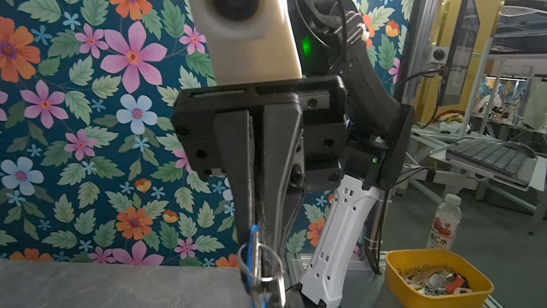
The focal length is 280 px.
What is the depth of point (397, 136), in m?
0.429
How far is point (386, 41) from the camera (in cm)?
69.2
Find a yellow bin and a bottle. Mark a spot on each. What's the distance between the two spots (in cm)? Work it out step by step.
Yellow bin: at (425, 306), depth ≈ 63.7 cm
Bottle: at (447, 215), depth ≈ 84.4 cm
Difference across the image ≈ 22.4 cm
Depth difference = 84.4 - 63.7 = 20.7 cm
Distance = √(difference across the image² + depth difference²) = √(22.4² + 20.7²) = 30.5 cm
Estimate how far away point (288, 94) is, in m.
0.161
